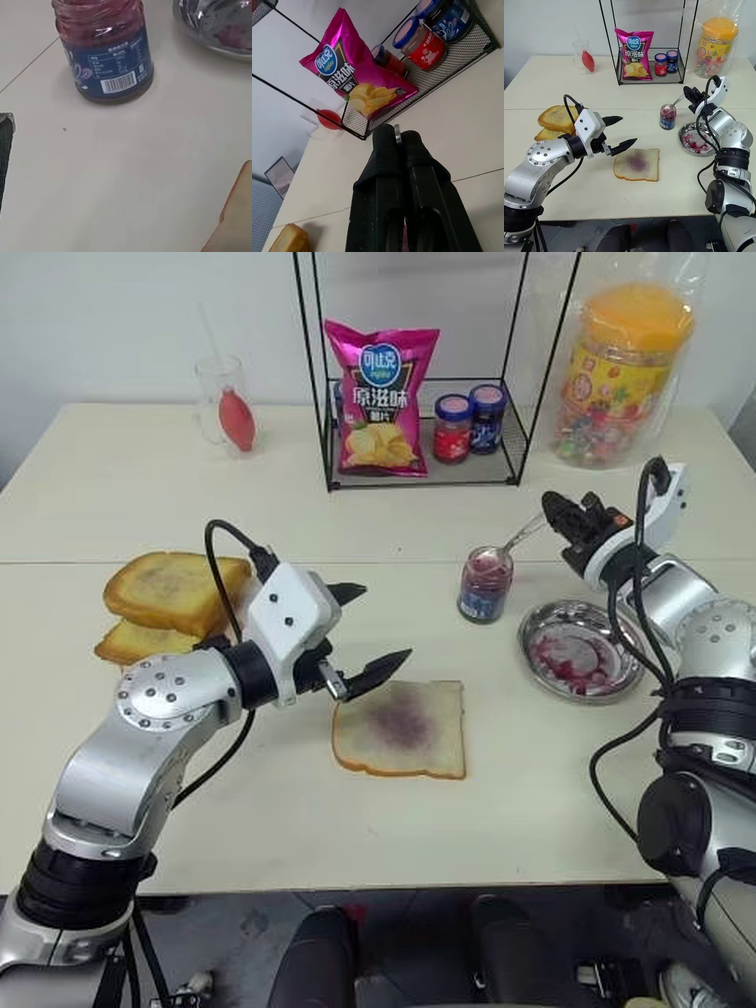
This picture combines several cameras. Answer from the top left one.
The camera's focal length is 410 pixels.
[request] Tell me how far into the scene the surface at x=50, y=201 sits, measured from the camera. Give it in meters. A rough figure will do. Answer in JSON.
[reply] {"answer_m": 0.25}
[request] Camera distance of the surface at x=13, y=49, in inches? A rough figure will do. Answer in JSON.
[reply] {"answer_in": 14}
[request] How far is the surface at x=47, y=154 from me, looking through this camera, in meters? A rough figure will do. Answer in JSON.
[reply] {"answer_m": 0.27}
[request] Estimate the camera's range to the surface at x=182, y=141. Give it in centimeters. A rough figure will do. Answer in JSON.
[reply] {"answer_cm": 26}
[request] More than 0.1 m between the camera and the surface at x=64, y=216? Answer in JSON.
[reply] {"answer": true}
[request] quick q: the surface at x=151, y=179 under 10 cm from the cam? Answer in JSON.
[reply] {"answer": false}
